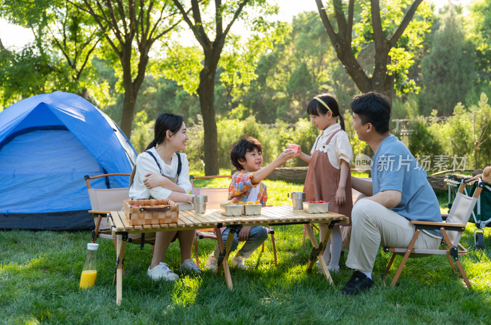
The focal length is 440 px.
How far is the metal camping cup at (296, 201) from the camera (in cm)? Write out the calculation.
Edge pixels: (296, 191), (296, 209)
Real size ≈ 13.6 cm
Apparent size = 209 − 191 = 18 px
Distance = focal length × real size ÷ apparent size = 440 × 13.6 ÷ 18 = 332.4 cm
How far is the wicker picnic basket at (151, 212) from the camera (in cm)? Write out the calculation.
Edge pixels: (124, 212), (178, 211)
Real size ≈ 34.0 cm
Apparent size = √((178 − 124)² + (212 − 211)²) = 54 px
Distance = focal length × real size ÷ apparent size = 440 × 34.0 ÷ 54 = 277.0 cm
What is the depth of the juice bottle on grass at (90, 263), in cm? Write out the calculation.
Edge pixels: (93, 243), (86, 288)
Real size ≈ 34.3 cm
Apparent size = √((93 − 86)² + (288 − 243)²) = 46 px
Distance = focal length × real size ÷ apparent size = 440 × 34.3 ÷ 46 = 328.1 cm
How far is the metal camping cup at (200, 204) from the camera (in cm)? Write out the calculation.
Edge pixels: (199, 194), (199, 213)
Real size ≈ 13.6 cm
Apparent size = 213 − 194 = 19 px
Distance = focal length × real size ÷ apparent size = 440 × 13.6 ÷ 19 = 314.9 cm
